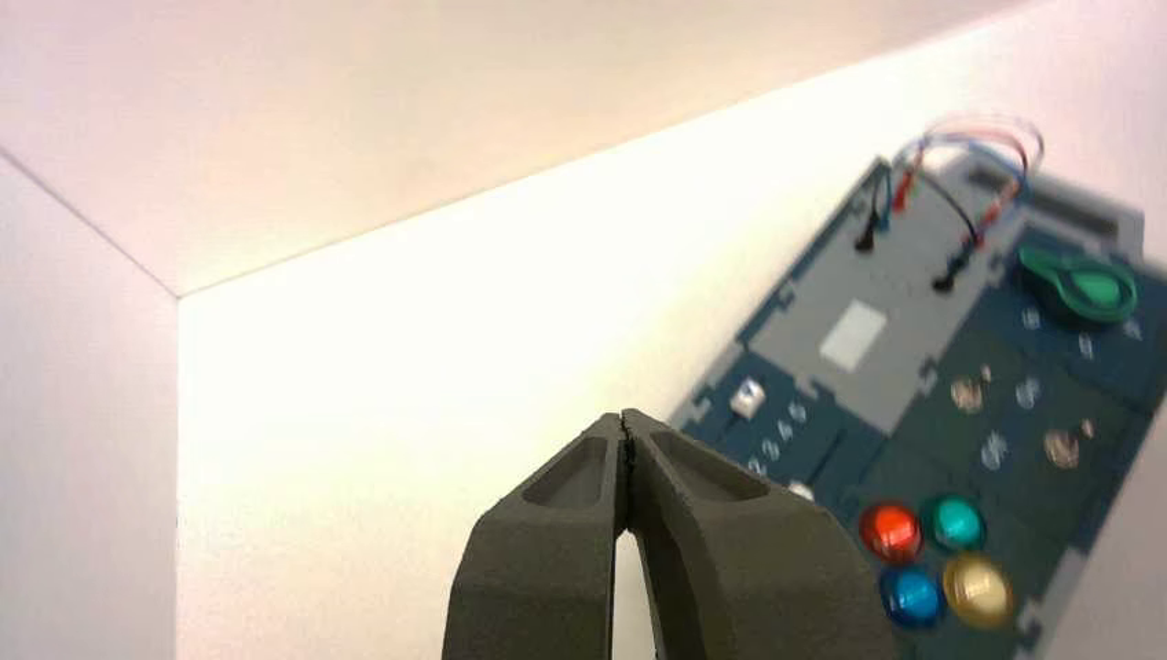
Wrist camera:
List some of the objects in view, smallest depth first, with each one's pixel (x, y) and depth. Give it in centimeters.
1. yellow button: [976, 590]; 29.8 cm
2. blue button: [913, 598]; 29.9 cm
3. green button: [957, 524]; 31.2 cm
4. red button: [891, 531]; 31.6 cm
5. green button: [1098, 288]; 35.6 cm
6. black cable: [946, 282]; 38.9 cm

